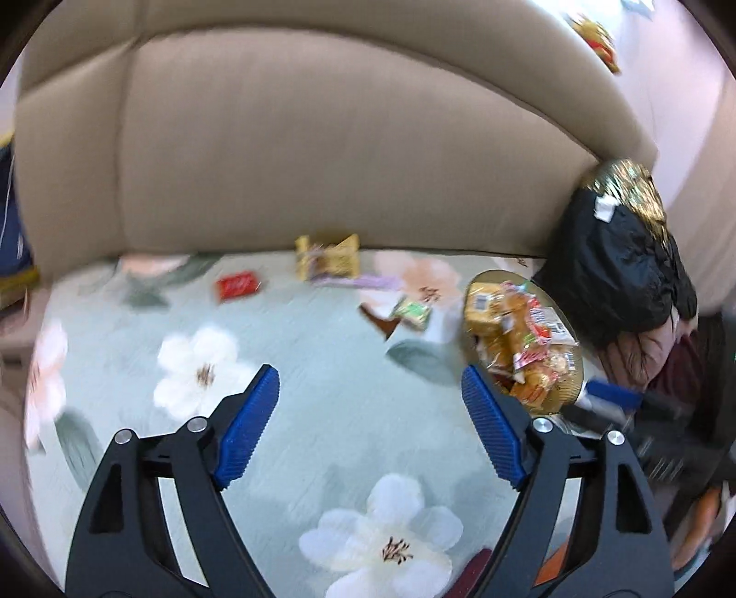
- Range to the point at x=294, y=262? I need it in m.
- 0.419 m
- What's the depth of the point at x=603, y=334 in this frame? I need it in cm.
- 45.0 cm
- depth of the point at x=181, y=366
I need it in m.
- 0.282 m
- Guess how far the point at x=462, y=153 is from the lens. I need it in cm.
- 39.4 cm
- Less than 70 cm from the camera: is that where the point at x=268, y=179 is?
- Yes
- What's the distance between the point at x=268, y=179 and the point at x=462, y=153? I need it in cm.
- 29.5 cm
